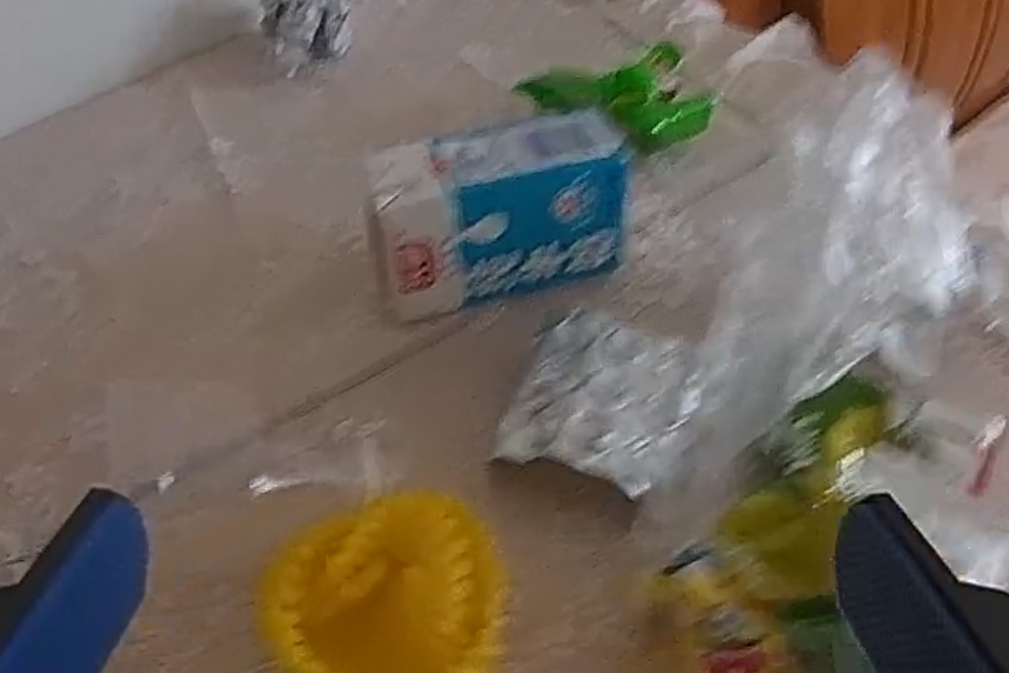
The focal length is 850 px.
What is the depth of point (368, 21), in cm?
54.7
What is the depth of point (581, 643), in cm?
27.7
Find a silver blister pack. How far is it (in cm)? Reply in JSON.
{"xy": [596, 408], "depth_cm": 30.4}
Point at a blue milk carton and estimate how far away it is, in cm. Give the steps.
Location: (499, 229)
Endpoints: (368, 242), (632, 182)
Size in the image = √((632 − 368)² + (242 − 182)²) = 271 px
Actual size ≈ 11.2 cm
Depth = focal length × actual size ÷ size in the image = 850 × 11.2 ÷ 271 = 35.1 cm
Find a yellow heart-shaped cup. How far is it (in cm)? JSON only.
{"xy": [385, 604], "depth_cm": 25.7}
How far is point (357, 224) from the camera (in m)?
0.415
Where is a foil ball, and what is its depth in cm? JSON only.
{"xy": [306, 22], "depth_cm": 49.3}
